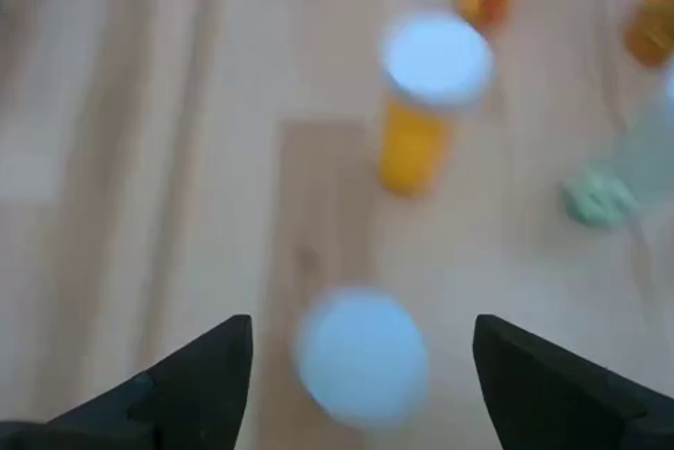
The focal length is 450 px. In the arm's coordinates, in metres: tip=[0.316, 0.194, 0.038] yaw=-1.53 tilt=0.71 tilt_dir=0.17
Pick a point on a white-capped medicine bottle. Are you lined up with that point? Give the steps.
White-capped medicine bottle: at (361, 356)
Where the gripper would land if lowered straight down: (355, 328)
Offset right in the image ≈ 0.002 m
Offset up in the image ≈ -0.009 m
Image right, in the arm's axes = (cos(yaw), sin(yaw)) = (cos(-1.53), sin(-1.53)) = (0.041, -0.999)
Image up, in the arm's axes = (-sin(yaw), cos(yaw)) = (0.999, 0.041)
Move = offset right * image right + offset up * image up = 0.002 * (0.041, -0.999) + (-0.009) * (0.999, 0.041) = (-0.009, -0.002) m
New position = tip + move = (0.316, 0.194) + (-0.009, -0.002) = (0.307, 0.192) m
Length of the move = sqrt((-0.009)^2 + (-0.002)^2) = 0.009 m
Lined up (within 0.02 m)? 0.009 < 0.02, so yes
